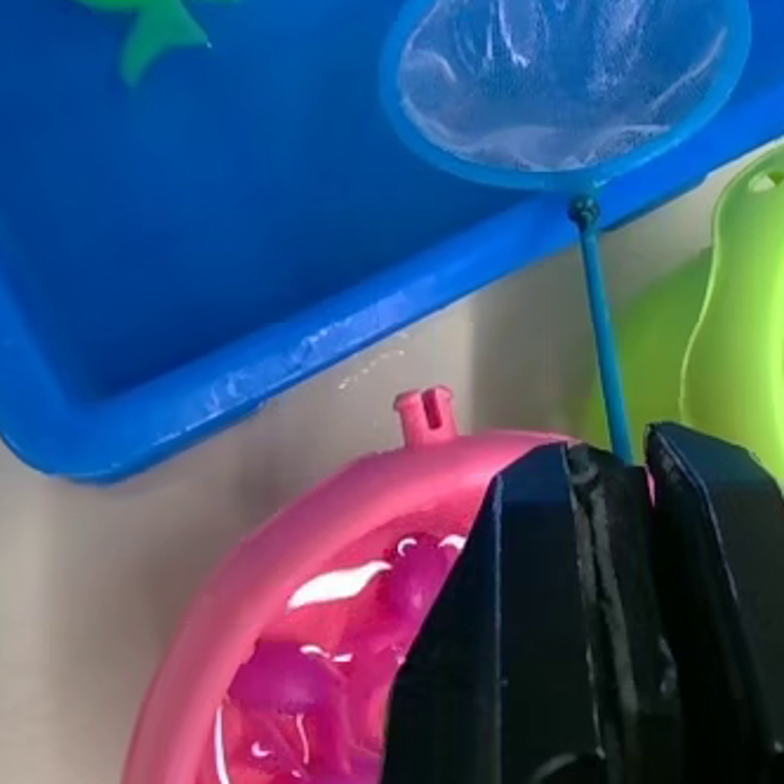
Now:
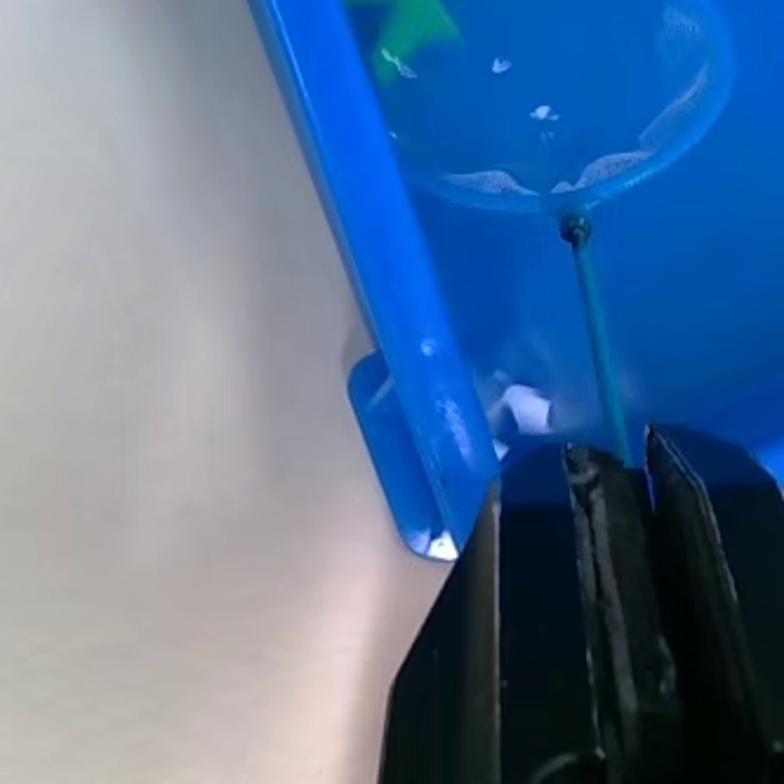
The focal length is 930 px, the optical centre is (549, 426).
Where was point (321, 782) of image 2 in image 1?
[10, 723]
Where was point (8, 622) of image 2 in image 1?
out of view
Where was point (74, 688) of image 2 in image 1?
out of view
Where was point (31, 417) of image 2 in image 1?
out of view
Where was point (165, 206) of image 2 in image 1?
out of view
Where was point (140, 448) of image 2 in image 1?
out of view
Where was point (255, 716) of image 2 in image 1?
out of view
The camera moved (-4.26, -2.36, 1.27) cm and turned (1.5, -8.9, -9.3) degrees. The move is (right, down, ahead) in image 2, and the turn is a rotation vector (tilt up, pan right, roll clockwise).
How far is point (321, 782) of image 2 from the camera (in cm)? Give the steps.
In image 1: (10, 723)
Lens distortion: too large to triangulate
Depth by eye ~ 19.1 cm
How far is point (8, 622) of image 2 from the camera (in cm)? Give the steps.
In image 1: out of view, so can't triangulate
Depth by eye ~ 17.7 cm
